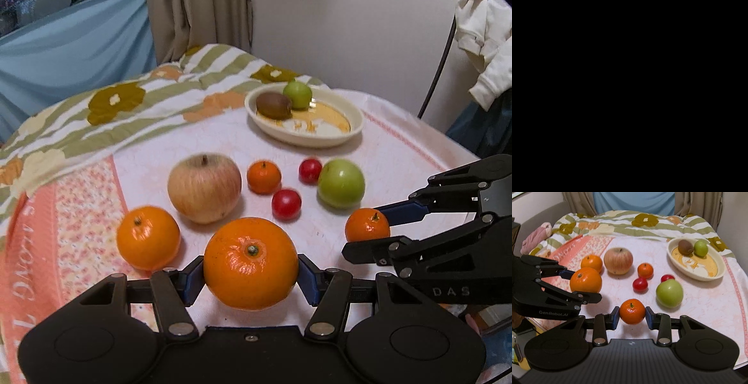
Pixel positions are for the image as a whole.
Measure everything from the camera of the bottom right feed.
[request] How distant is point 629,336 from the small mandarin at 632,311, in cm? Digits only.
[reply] 8.5
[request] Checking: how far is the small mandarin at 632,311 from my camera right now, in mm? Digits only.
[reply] 124
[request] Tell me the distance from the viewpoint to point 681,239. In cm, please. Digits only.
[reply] 33.1
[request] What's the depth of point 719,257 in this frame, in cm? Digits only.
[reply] 27.0
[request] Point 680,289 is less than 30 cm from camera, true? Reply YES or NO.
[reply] YES
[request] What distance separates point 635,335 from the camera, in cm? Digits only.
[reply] 18.3
